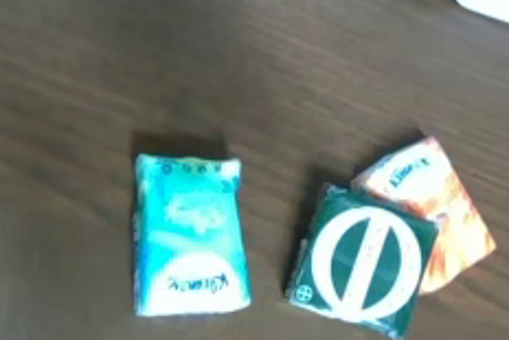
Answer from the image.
The width across the teal packet near column 191, row 259 works out to 5 centimetres.
The width across the round logo near column 382, row 220 works out to 5 centimetres.
The object referred to as the teal packet near column 191, row 259 is roughly 7 centimetres long.
The z-distance from the camera to the round logo near column 382, row 220 is 36 centimetres.
